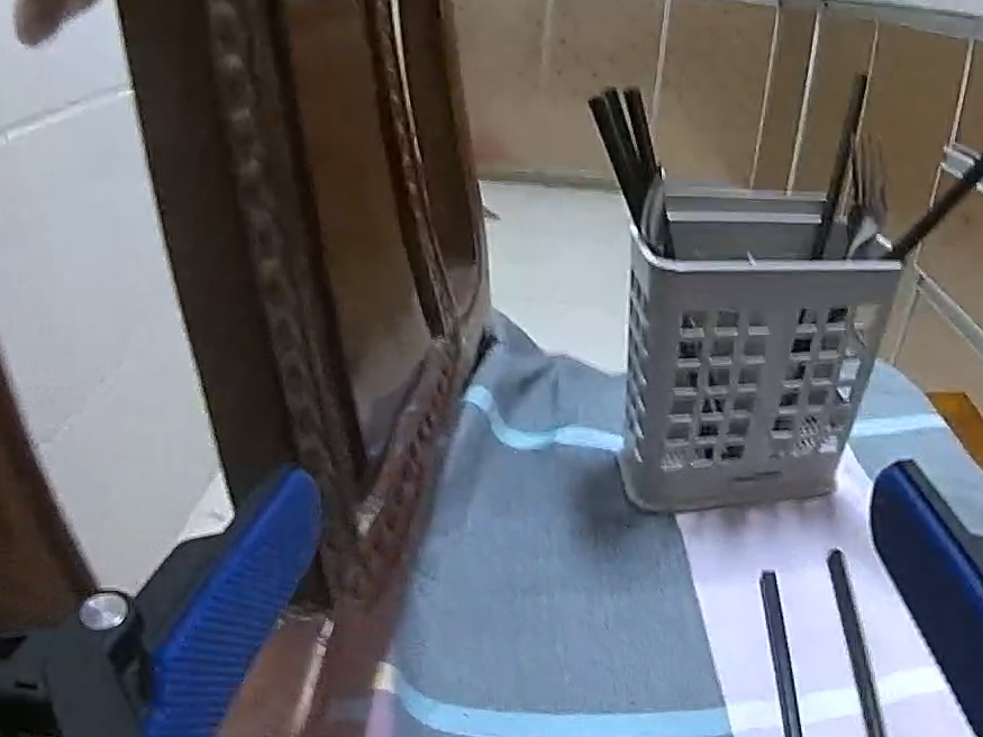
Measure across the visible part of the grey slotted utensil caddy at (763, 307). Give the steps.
True size ≈ 18.3 cm
Edge pixels: (753, 503), (769, 193)
Size in the image = sqrt((769 - 753)^2 + (503 - 193)^2) = 310 px
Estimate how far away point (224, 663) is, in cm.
7.1
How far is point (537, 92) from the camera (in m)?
2.232
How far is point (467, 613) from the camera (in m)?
0.299
